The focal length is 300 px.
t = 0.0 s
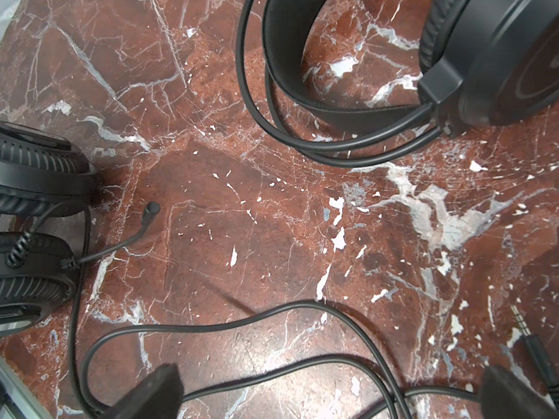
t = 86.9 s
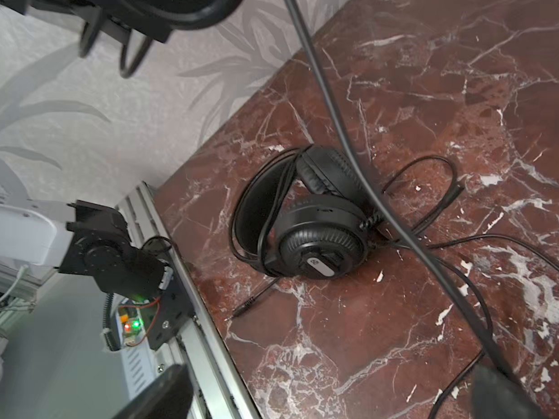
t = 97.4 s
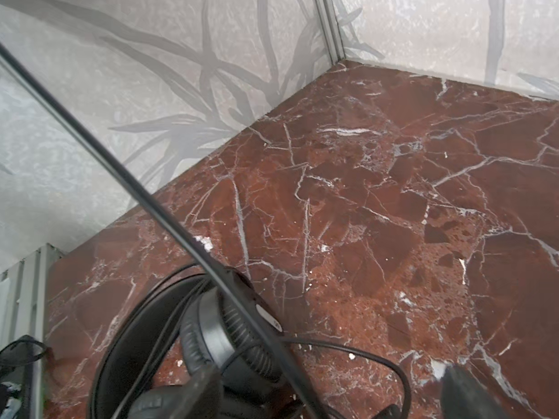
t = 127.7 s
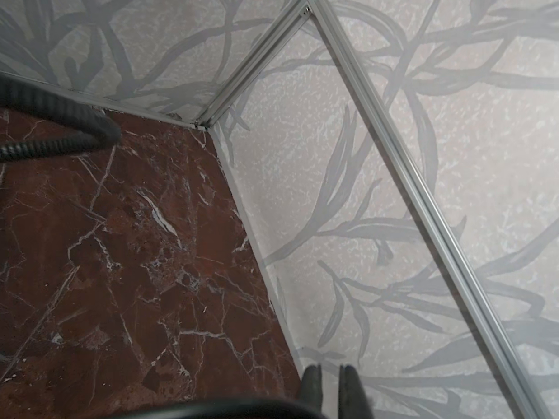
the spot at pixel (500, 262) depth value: 16.9 inches.
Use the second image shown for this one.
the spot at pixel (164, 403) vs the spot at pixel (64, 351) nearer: The spot at pixel (164, 403).
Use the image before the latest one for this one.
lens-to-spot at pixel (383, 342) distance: 10.6 inches.
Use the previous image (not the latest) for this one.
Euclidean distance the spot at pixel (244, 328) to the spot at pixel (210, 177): 15.0 inches.
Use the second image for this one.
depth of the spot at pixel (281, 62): 31.4 inches.
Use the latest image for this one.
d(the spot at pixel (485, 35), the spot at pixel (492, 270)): 13.8 inches.
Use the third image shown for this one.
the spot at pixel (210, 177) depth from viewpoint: 23.1 inches.
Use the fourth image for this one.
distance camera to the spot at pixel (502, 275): 16.9 inches.
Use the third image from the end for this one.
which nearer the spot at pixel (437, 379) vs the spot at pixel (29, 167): The spot at pixel (437, 379).
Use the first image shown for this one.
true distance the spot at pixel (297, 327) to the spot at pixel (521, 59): 7.1 inches.
